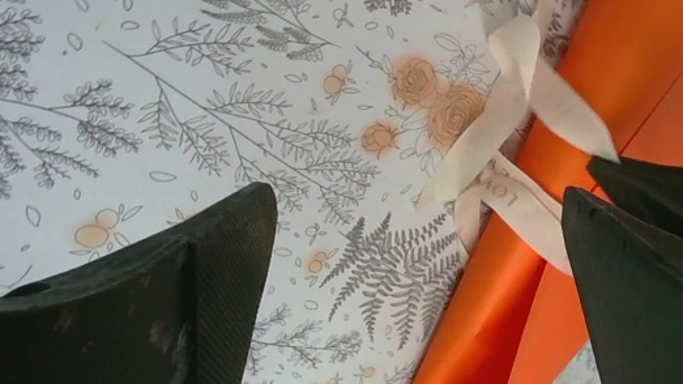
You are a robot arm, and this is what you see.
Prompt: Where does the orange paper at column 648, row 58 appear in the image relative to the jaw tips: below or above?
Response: above

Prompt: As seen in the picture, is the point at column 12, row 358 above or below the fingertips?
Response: below

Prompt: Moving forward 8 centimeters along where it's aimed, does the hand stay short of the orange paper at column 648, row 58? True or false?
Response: true

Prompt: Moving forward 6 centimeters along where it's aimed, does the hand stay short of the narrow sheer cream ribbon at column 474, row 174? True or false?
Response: true

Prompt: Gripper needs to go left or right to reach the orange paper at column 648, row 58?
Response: right

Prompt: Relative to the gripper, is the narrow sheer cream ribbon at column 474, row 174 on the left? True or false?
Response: false

